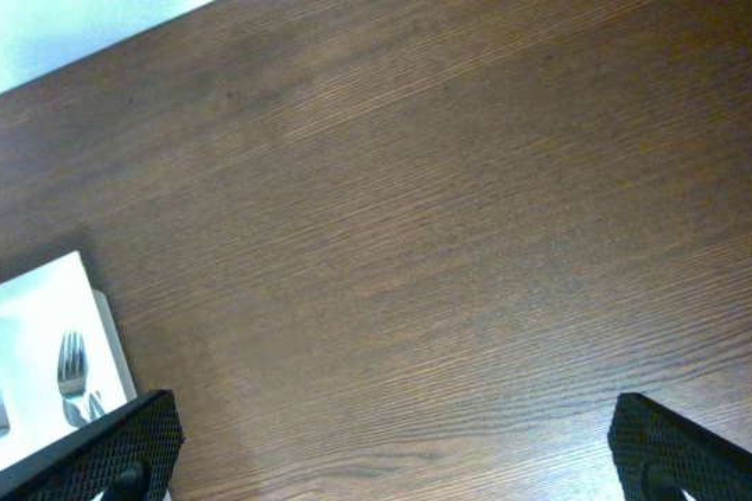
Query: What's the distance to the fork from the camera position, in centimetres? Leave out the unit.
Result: 36.1
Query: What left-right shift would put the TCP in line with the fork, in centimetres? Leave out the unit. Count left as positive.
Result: +25.6
